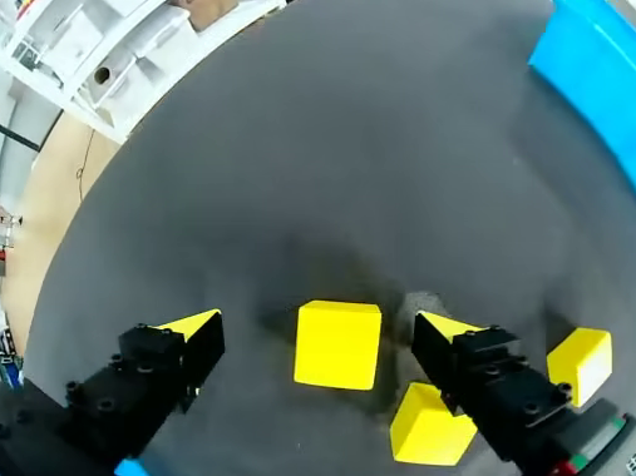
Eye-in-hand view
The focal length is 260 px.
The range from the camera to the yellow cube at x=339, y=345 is 8.9 centimetres.
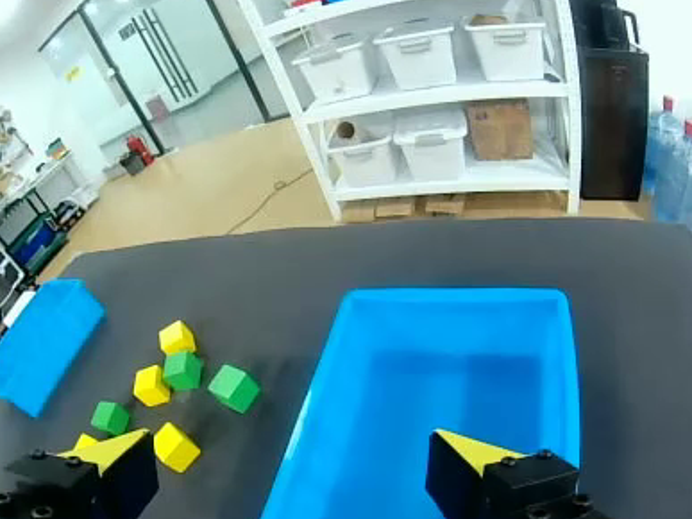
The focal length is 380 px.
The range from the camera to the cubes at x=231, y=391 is 30.8 centimetres.
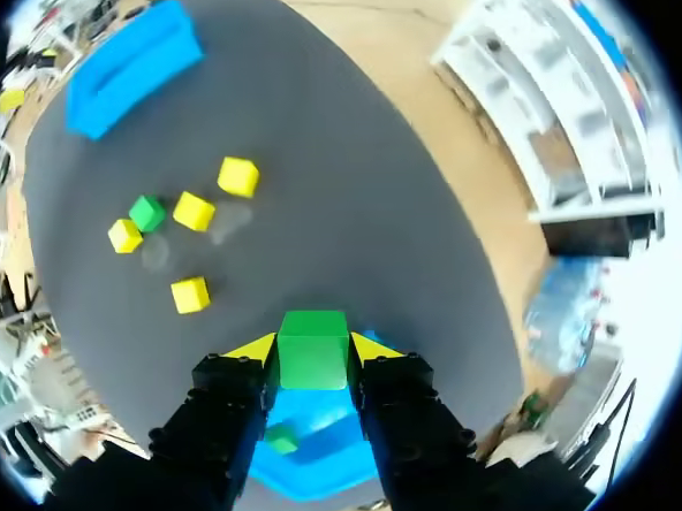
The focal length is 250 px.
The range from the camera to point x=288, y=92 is 24.5 centimetres.
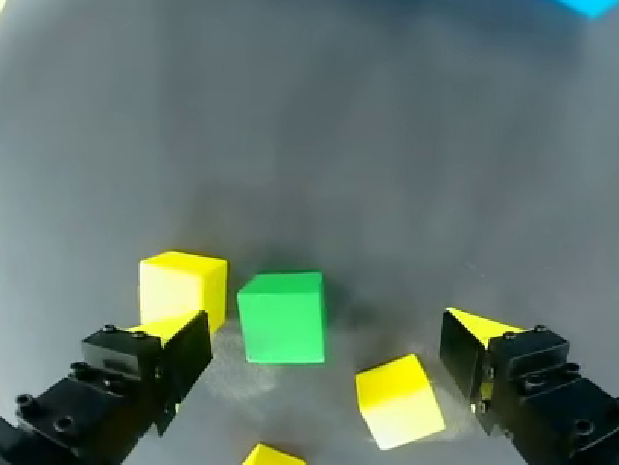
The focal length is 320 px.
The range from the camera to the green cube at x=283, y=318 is 11.0 centimetres.
